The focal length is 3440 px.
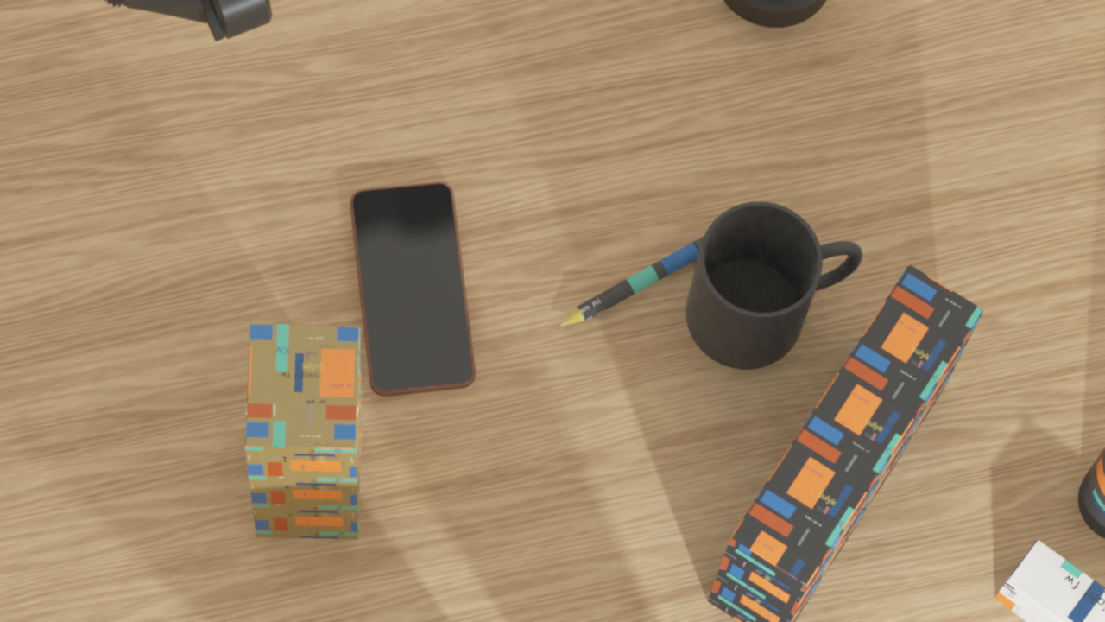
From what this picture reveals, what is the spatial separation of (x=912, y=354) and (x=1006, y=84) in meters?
0.324

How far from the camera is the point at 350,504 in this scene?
225.1 centimetres

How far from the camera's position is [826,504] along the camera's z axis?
7.175 feet

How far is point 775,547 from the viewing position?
2176 mm

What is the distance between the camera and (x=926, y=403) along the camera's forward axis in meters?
2.254

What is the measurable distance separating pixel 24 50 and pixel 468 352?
1.271 ft

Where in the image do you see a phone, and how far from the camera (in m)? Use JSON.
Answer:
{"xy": [412, 288], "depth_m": 2.386}

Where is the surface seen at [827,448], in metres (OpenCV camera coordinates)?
(0.176, 0.088, 2.199)

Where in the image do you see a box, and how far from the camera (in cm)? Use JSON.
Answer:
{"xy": [304, 430], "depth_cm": 213.7}

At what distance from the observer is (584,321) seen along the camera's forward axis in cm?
238.8

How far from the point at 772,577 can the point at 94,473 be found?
477 mm

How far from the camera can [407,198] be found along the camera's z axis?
2.408m

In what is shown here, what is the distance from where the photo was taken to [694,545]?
7.688 ft

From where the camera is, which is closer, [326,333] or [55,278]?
[326,333]

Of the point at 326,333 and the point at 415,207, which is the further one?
the point at 415,207

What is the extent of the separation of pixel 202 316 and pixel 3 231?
6.00 inches

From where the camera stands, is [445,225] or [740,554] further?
[445,225]

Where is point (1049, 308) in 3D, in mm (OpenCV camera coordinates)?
(348, -2, 2412)

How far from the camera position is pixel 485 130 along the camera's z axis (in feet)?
7.993
